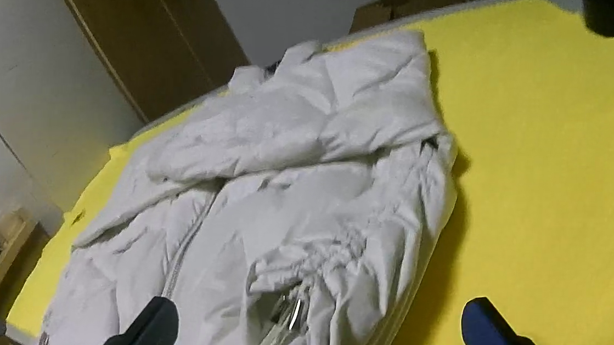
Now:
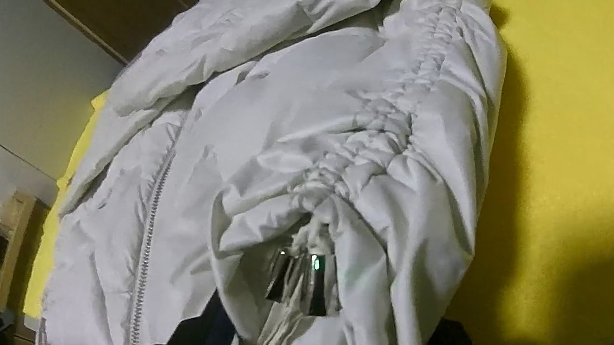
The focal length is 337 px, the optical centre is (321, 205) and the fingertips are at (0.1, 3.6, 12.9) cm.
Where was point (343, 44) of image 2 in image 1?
[345, 178]
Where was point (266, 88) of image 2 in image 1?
[286, 199]
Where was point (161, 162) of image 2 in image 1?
[186, 231]
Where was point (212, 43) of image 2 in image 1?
[246, 149]
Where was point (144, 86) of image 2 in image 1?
[182, 165]
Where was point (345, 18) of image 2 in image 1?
[350, 156]
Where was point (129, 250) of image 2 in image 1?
[152, 295]
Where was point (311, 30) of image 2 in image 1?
[323, 158]
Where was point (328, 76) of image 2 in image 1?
[332, 202]
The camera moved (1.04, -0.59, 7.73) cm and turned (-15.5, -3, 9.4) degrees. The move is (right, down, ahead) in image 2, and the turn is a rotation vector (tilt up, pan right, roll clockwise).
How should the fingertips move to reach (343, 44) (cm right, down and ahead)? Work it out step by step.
In image 1: (345, 178)
Lens distortion: too large to triangulate
Depth ≈ 16.1 cm
Right of the camera ≈ 1.2 cm
Down from the camera ≈ -8.3 cm
Offset = (right, down, depth) − fingertips = (1.2, -8.3, 16.1) − (0.1, 3.6, 12.9) = (1.1, -11.9, 3.2) cm
Between the fingers? no
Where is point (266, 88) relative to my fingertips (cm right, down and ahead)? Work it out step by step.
In image 1: (286, 199)
Lens distortion: too large to triangulate
Depth ≈ 17.0 cm
Right of the camera ≈ -2.9 cm
Down from the camera ≈ -6.2 cm
Offset = (right, down, depth) − fingertips = (-2.9, -6.2, 17.0) − (0.1, 3.6, 12.9) = (-3.0, -9.8, 4.1) cm
Between the fingers? no
